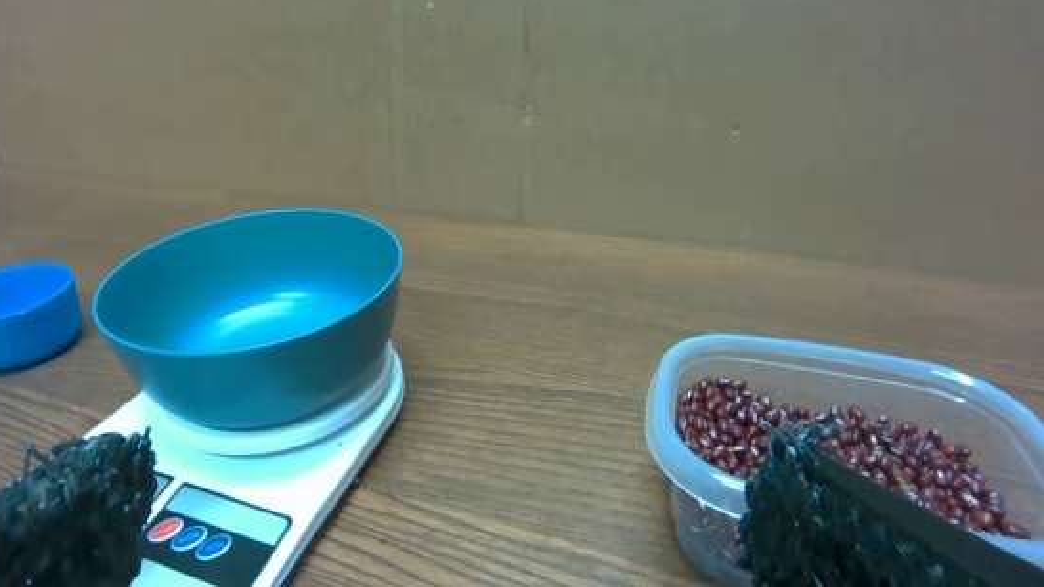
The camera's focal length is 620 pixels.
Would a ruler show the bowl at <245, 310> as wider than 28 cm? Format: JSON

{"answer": false}

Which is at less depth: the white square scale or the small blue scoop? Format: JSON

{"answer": "white square scale"}

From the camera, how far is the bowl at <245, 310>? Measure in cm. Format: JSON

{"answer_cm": 42.0}

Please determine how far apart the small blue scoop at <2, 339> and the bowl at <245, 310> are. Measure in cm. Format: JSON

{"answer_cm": 17.1}

